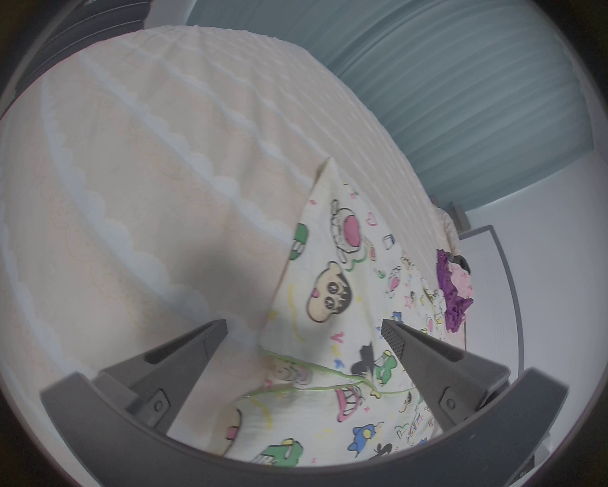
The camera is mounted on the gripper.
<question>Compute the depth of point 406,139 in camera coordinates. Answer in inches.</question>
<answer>approx. 41.1 inches</answer>
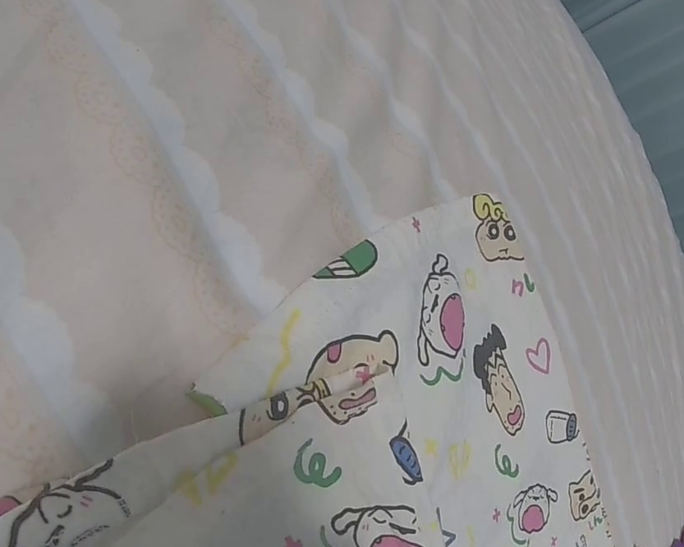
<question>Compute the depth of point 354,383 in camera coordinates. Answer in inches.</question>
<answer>approx. 6.3 inches</answer>
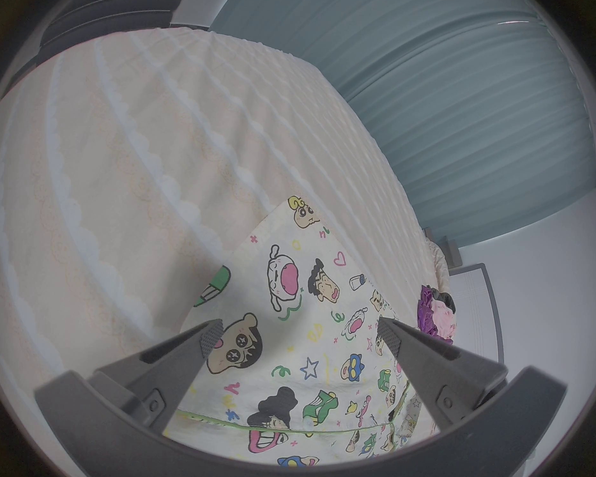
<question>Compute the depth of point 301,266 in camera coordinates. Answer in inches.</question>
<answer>approx. 7.1 inches</answer>
